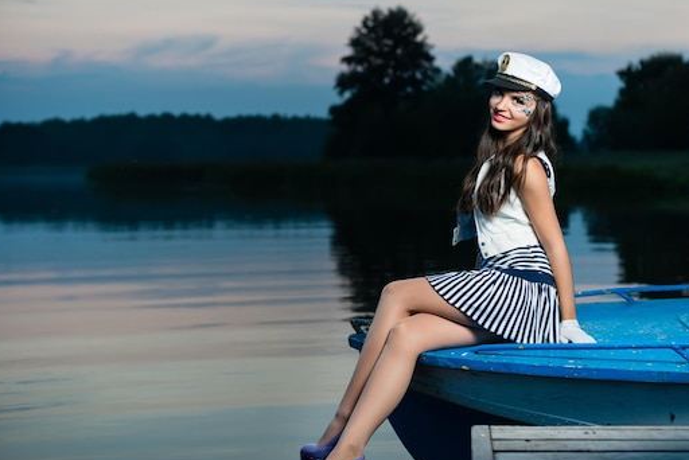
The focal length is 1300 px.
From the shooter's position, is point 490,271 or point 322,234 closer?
point 490,271

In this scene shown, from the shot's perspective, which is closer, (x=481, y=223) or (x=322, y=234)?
(x=481, y=223)

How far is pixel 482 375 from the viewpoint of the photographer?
15.9 feet

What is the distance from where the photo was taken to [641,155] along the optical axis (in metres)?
56.9

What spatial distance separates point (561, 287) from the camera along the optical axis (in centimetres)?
504

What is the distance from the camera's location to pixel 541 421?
4904mm

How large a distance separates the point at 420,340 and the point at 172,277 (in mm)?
10366

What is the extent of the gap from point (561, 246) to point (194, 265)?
11966 mm

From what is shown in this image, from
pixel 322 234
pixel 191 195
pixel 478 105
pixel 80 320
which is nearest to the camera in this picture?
pixel 80 320

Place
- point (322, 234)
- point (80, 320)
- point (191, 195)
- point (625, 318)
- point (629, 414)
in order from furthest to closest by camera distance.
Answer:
1. point (191, 195)
2. point (322, 234)
3. point (80, 320)
4. point (625, 318)
5. point (629, 414)

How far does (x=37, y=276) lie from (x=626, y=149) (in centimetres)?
5558

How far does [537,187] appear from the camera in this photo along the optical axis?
199 inches

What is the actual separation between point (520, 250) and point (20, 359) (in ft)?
16.6

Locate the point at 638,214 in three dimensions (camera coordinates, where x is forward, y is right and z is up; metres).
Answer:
(28.56, 6.49, 0.34)

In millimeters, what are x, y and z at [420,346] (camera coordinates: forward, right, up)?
(4902, 287, -440)

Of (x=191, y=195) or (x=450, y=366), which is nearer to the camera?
(x=450, y=366)

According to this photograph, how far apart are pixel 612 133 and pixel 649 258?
5497cm

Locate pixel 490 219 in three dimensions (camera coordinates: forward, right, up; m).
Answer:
(5.19, 0.58, 0.04)

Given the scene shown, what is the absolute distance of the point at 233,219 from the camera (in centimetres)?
2873

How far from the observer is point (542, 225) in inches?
199

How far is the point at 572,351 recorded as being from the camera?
4.92 m

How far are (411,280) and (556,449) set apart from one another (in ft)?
3.74

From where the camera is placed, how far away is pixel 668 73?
241ft
